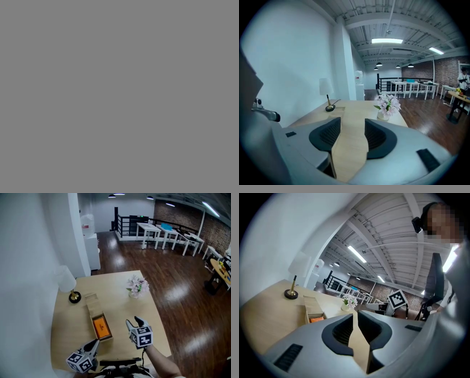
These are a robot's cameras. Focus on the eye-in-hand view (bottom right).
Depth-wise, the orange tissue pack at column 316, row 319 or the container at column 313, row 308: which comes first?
I'd say the orange tissue pack.
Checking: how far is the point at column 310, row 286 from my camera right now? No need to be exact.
Close to 1.3 m.
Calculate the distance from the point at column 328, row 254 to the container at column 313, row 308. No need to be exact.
About 5.0 m.
